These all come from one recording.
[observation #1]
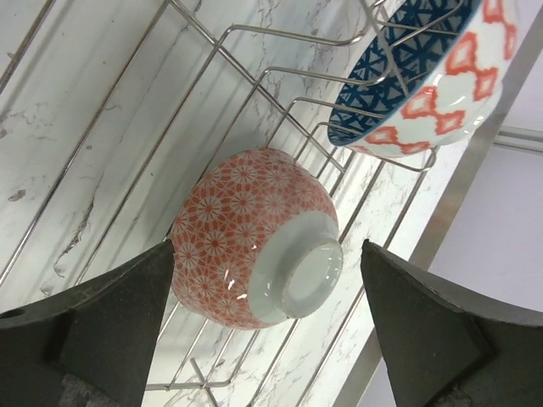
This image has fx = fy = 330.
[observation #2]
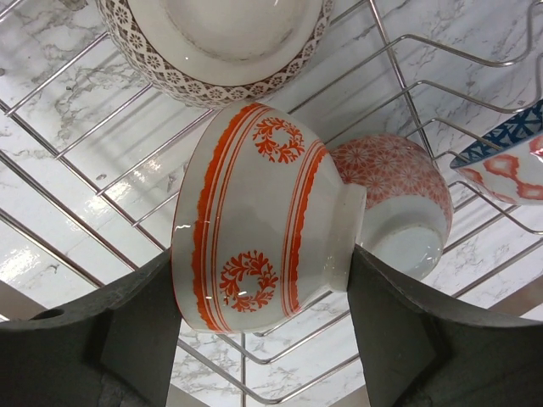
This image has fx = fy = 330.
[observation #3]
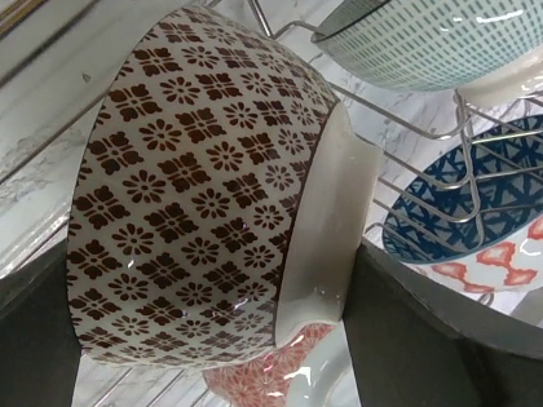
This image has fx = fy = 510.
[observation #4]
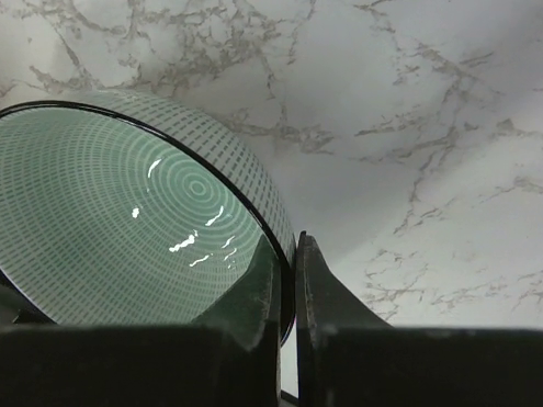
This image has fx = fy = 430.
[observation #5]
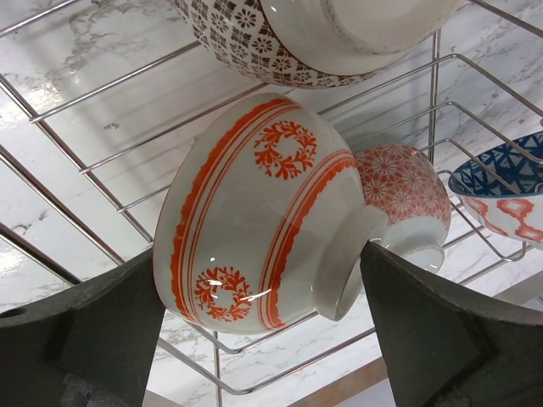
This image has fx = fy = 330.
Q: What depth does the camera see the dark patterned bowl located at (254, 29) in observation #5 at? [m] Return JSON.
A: {"result_m": 0.099}
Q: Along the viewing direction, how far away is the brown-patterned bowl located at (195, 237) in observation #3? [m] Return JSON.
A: {"result_m": 0.107}
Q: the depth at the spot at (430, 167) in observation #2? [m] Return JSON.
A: {"result_m": 0.206}
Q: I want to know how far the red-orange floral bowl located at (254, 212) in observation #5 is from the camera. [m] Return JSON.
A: {"result_m": 0.108}
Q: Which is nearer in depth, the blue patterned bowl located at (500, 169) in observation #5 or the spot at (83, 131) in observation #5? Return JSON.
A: {"result": "spot at (83, 131) in observation #5"}
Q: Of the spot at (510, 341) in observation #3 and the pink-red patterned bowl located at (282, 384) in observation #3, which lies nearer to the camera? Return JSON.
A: {"result": "spot at (510, 341) in observation #3"}
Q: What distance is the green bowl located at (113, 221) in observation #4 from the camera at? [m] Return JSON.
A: {"result_m": 0.182}
